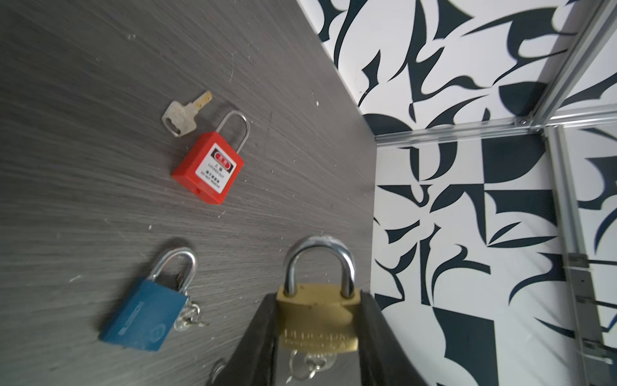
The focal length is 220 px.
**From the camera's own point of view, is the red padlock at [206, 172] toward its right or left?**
Left

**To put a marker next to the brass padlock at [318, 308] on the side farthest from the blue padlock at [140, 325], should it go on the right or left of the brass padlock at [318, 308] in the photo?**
Right

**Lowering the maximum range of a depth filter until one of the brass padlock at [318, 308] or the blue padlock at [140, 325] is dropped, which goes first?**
The blue padlock

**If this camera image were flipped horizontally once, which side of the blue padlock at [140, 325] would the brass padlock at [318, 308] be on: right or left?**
Left

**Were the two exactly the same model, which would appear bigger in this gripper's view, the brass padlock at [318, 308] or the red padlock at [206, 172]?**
The brass padlock

